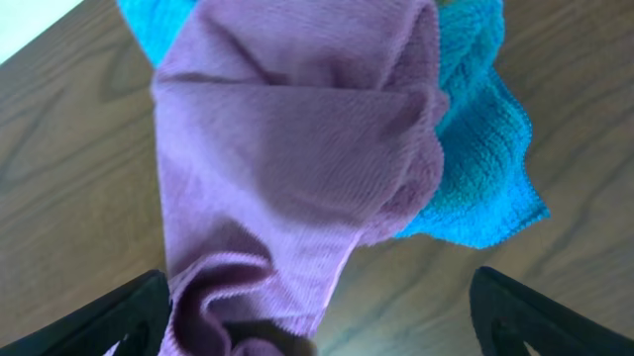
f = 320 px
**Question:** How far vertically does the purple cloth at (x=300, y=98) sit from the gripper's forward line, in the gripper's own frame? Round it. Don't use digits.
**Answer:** two inches up

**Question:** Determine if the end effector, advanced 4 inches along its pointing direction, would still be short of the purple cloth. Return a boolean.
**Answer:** false

